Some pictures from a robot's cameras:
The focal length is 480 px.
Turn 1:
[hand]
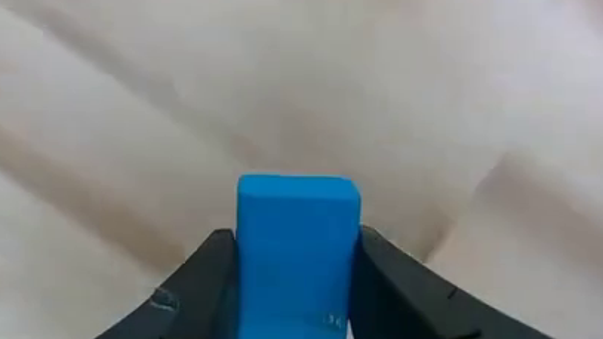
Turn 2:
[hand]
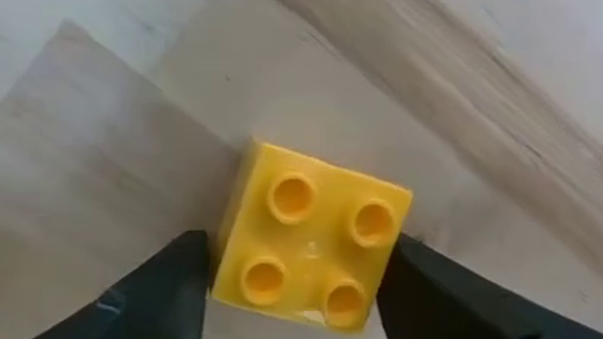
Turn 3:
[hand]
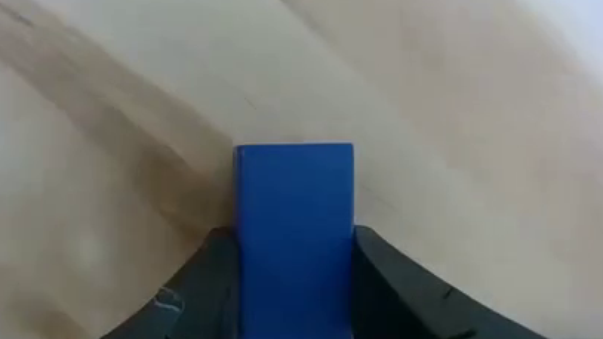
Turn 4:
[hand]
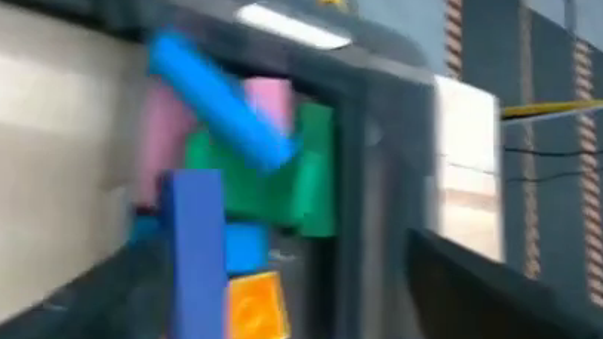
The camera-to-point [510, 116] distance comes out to 31.3 inches.
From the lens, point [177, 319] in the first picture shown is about 2.5 inches away.
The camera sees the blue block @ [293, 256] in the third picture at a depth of 3.8 inches.
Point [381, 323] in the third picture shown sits 3.2 inches from the camera.
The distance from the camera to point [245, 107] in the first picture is 5.5 inches.
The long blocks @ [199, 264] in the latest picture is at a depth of 7.3 inches.
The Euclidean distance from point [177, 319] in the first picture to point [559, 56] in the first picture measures 5.2 inches.
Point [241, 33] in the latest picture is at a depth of 8.2 inches.
